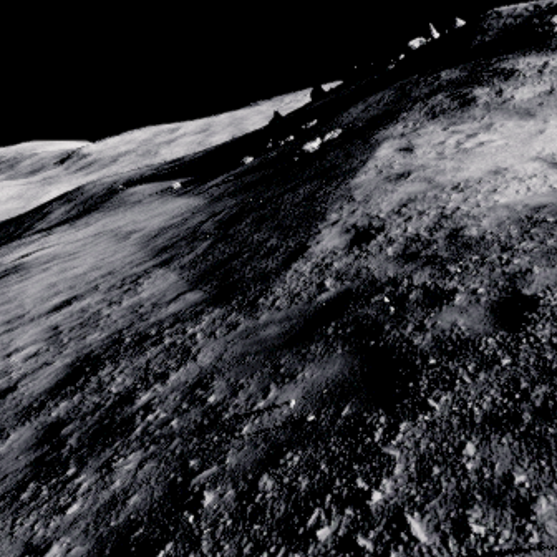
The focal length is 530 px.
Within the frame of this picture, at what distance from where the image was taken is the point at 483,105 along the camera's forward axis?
53.2 ft

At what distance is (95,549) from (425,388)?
2.13 m

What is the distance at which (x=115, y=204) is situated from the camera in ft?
108

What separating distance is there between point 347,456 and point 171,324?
436cm

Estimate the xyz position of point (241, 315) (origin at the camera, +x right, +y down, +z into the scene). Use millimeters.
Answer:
(-430, 398, 6456)

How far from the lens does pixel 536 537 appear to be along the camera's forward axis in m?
2.19

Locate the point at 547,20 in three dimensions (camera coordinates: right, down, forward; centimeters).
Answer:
(1376, -1318, 2484)

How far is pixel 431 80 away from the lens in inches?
989

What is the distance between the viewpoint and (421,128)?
15.2 metres

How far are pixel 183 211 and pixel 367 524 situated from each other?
56.9 feet

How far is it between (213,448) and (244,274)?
4.44 meters

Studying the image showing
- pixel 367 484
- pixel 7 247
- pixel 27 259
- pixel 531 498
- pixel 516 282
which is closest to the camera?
pixel 531 498

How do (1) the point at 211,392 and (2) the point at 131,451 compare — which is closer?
(2) the point at 131,451

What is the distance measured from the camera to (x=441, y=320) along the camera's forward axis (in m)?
4.34

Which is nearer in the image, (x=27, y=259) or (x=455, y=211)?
(x=455, y=211)

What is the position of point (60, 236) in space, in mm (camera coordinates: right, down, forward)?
(-8792, -1865, 21964)

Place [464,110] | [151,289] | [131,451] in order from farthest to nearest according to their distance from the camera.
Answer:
[464,110] > [151,289] > [131,451]

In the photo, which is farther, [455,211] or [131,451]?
[455,211]

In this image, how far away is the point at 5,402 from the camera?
20.9 feet

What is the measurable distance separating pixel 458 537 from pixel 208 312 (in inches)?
198

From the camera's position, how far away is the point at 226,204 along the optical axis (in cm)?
1596

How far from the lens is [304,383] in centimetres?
420

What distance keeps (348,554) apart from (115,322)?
20.8 feet
